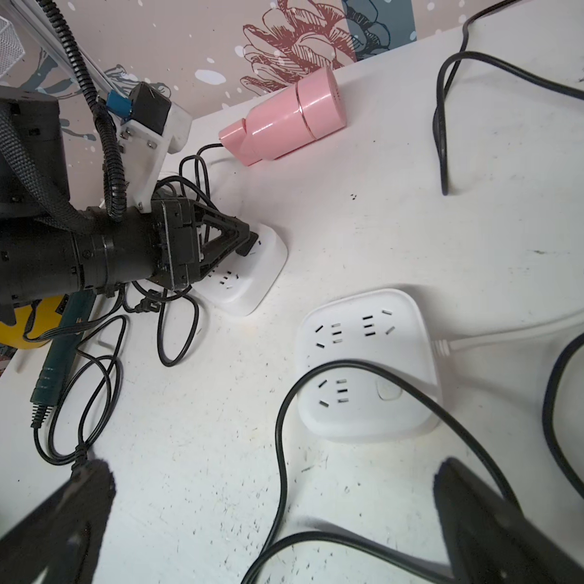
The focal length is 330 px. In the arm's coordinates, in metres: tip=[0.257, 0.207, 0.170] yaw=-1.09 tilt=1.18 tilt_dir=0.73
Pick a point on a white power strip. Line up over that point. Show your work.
White power strip: at (235, 286)
Spot straight below the gripper: (402, 518)
Gap right in the image ≈ -0.117 m
Gap up in the image ≈ 0.187 m
Image right, in the arm's axes = (cos(yaw), sin(yaw)) = (cos(-1.09), sin(-1.09)) = (0.462, -0.887)
Image up, in the arm's axes = (-sin(yaw), cos(yaw)) = (0.887, 0.462)
Move = gap right × image right + gap up × image up = -0.117 × (0.462, -0.887) + 0.187 × (0.887, 0.462) = (0.112, 0.190) m
Target = tip + move = (0.257, 0.207) + (0.112, 0.190) = (0.369, 0.397) m
Length of the move = √(0.112² + 0.190²) = 0.221 m
Lined up already (within 0.02 m)? 0.221 ≥ 0.02, so no
